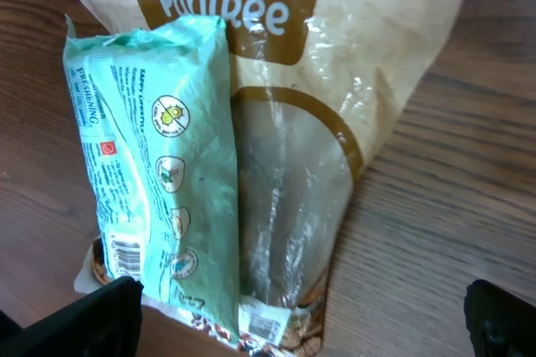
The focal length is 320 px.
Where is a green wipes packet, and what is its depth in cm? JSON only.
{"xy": [148, 75], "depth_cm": 10.0}
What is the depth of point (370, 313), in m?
0.16
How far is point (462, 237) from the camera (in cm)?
13.0
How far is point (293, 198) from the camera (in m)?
0.12
